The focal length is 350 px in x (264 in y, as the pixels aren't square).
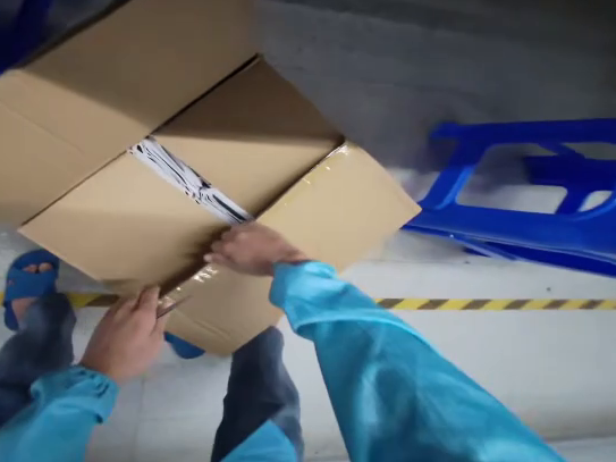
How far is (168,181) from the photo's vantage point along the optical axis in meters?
0.53

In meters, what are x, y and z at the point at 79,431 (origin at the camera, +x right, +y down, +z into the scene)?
(-0.175, 0.209, 0.253)

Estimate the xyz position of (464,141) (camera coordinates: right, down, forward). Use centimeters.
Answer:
(33.6, -27.7, 92.6)

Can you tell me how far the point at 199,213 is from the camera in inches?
21.76

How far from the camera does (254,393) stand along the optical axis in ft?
1.97

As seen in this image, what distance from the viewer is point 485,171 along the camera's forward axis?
114.4 cm

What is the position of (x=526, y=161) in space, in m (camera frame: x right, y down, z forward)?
(0.546, -0.252, 1.134)

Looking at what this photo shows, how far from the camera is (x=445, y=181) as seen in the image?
91.4cm

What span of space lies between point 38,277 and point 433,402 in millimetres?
732

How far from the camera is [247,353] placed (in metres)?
0.71

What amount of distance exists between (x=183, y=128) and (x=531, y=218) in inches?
26.87

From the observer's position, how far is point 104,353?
31.8cm

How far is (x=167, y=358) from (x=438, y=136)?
0.97m

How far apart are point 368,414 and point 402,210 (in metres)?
0.47

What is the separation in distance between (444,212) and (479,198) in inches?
10.98

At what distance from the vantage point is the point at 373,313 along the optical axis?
1.144ft

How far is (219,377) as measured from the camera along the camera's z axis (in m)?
0.95

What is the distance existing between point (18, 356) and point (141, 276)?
0.704 ft
